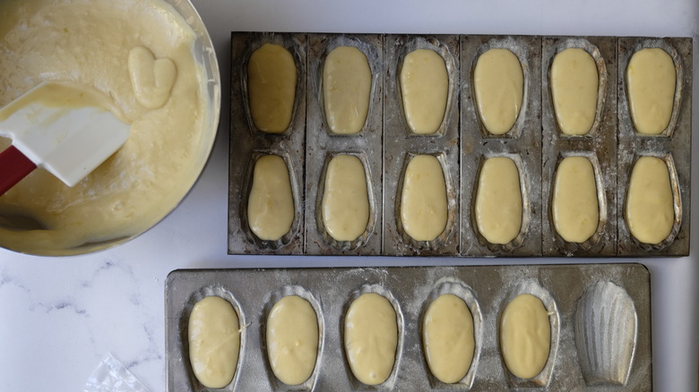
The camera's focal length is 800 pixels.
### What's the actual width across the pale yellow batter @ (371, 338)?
3.7 cm

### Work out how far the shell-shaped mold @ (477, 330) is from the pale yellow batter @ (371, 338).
7.5 cm

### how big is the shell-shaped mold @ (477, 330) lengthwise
7.8 cm

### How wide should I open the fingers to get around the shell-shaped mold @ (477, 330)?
4.4 cm

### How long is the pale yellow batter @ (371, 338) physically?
6.4 cm

